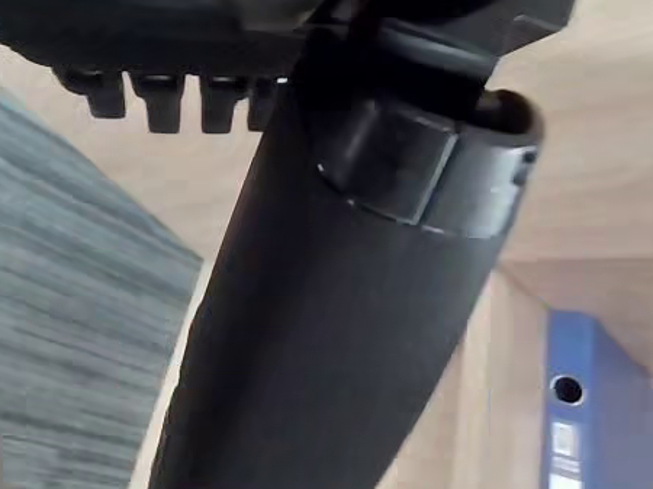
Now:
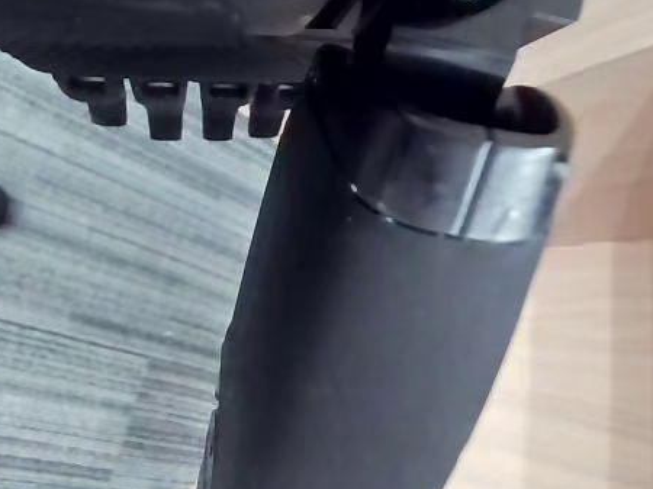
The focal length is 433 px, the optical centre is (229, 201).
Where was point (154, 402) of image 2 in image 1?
[59, 488]
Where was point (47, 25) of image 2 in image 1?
on the gripper
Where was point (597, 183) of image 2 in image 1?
hidden
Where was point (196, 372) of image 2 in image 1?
[102, 458]
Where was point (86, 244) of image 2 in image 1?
[9, 345]
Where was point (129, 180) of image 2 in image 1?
[56, 284]
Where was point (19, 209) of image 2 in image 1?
out of view
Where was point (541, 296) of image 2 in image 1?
hidden
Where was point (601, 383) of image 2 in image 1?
[440, 477]
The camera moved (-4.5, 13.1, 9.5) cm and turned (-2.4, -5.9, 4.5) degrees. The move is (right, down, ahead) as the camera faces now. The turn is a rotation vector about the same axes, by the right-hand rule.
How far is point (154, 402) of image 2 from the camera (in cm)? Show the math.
Match in image 1: (59, 488)
Lens distortion: small
With the camera's turn undone = (59, 488) rotated by (2.4, 5.9, -4.5) degrees = (133, 464)
Parallax in y = 464 - 402 = 62 px
Pixels from centre = 464 - 201 = 263 px
Depth = (focal length × move down - pixels from centre × move ahead) / parallax = (433 × 13.1 - 263 × 9.5) / 62 = (5672.3 - 2498.5) / 62 = 3173.8 / 62 = 51.2 cm
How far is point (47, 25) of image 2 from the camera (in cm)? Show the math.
Match in image 1: it moves with the camera, so can't triangulate
Estimated depth ≈ 5.6 cm
